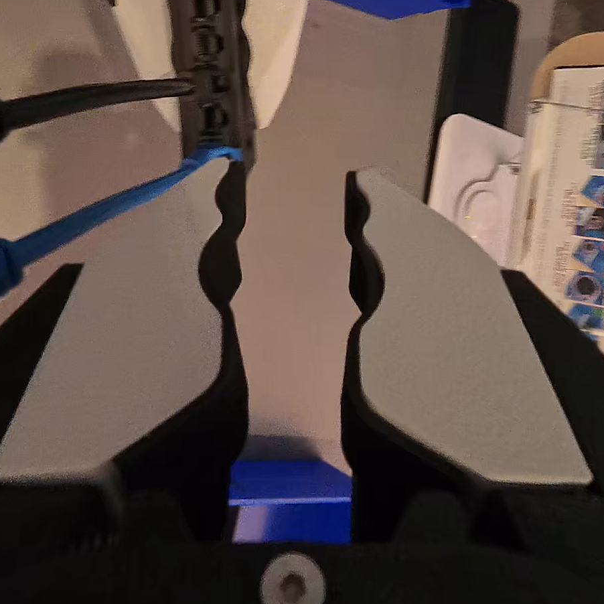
Of the surface at (x=540, y=557) and the surface at (x=404, y=153), the more distant from the viewpoint is the surface at (x=404, y=153).
Relative to the camera, the surface at (x=327, y=51) sits at a depth of 52.0 centimeters.
The z-distance from the camera to the surface at (x=471, y=134) is 63.3 centimeters.
The camera is separated from the surface at (x=467, y=550) by 5.7 centimeters.
